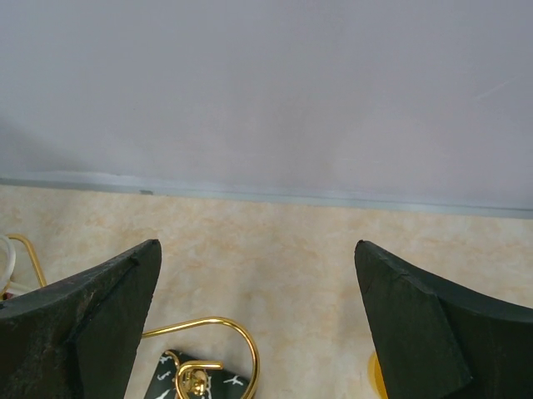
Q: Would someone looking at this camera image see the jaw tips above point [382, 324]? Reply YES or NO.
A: YES.
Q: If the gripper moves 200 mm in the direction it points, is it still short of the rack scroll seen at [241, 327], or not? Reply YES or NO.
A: NO.
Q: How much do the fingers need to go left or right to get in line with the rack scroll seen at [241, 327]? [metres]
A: 0.032 m left.
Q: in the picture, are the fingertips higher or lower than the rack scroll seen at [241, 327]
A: Higher.
